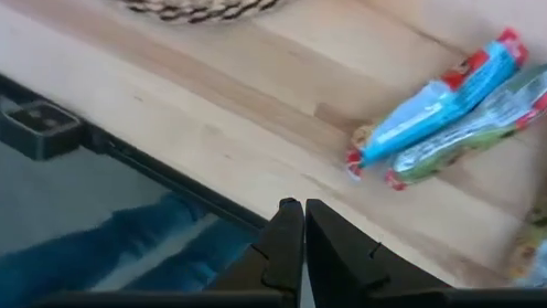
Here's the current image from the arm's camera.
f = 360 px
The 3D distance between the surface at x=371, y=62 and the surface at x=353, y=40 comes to 19mm.
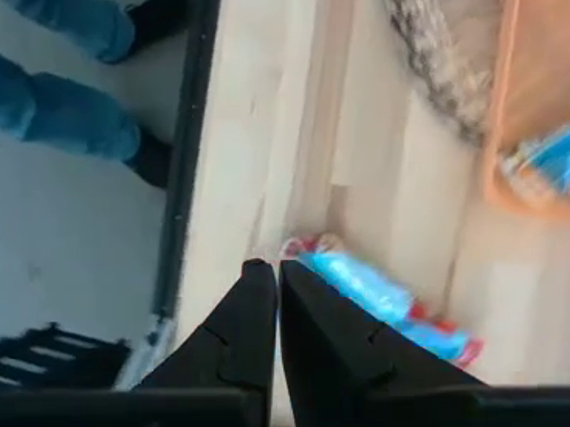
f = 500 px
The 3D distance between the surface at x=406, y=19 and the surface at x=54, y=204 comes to 1233mm.
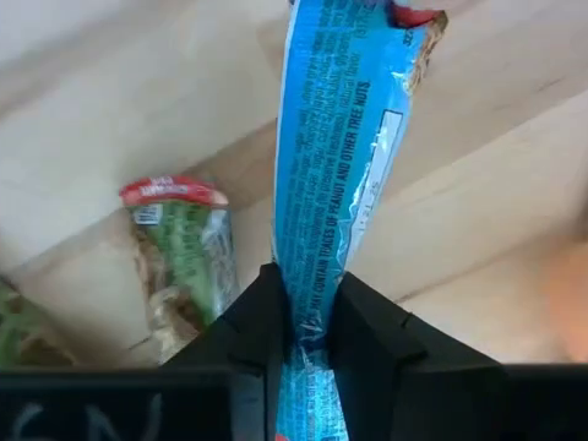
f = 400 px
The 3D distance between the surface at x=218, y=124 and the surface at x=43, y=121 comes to 57mm.
